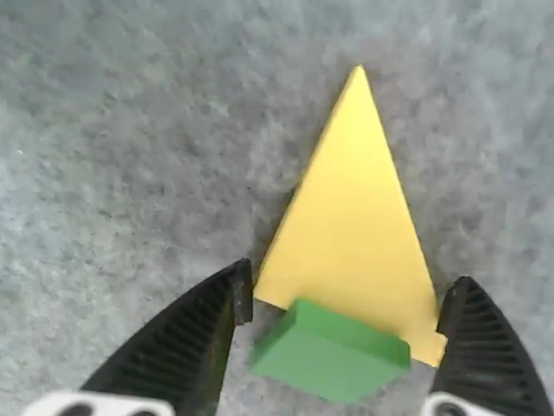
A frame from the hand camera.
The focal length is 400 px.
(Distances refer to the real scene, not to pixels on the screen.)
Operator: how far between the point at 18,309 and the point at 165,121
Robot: 86 mm
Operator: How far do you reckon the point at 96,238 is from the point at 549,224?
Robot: 131 mm
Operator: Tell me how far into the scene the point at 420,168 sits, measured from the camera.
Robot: 108 mm
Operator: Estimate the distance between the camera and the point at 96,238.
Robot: 121 mm
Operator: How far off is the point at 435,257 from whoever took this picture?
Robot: 121 mm
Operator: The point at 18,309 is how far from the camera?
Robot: 134 mm
